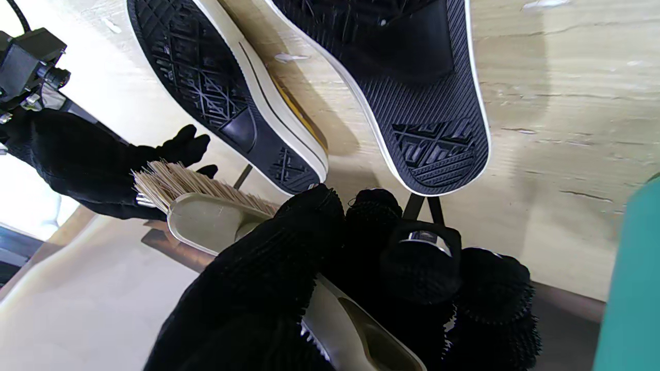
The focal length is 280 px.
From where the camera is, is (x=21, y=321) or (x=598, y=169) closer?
(x=598, y=169)

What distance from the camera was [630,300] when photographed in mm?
160

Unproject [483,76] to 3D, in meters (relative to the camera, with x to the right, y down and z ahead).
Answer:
(0.105, -0.079, 0.182)

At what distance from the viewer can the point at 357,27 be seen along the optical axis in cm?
12.9

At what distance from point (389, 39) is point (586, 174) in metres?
0.194

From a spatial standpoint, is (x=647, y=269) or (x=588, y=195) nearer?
(x=647, y=269)

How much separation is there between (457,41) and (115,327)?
777mm

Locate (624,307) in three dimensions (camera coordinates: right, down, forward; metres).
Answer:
(0.177, 0.065, 0.161)

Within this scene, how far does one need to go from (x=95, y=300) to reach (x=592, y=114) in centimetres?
89.2

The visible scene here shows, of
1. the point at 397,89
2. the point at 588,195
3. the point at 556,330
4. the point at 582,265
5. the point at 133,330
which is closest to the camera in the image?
the point at 397,89

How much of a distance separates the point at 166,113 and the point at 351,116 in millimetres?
397

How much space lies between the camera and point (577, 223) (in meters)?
0.257

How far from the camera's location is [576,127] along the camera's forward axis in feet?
0.597

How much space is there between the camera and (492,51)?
167 mm

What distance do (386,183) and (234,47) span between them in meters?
0.231

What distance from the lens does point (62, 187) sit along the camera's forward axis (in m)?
0.236

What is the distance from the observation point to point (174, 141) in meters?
0.313

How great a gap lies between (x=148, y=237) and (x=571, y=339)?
33.40 inches

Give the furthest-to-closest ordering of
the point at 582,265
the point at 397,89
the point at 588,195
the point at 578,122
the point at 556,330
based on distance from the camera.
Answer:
the point at 556,330
the point at 582,265
the point at 588,195
the point at 578,122
the point at 397,89

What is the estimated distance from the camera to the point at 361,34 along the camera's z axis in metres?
0.130

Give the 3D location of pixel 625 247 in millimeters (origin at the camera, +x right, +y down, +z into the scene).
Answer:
(196, 33, 178)

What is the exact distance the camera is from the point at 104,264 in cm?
70.0

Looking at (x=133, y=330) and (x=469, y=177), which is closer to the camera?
(x=469, y=177)
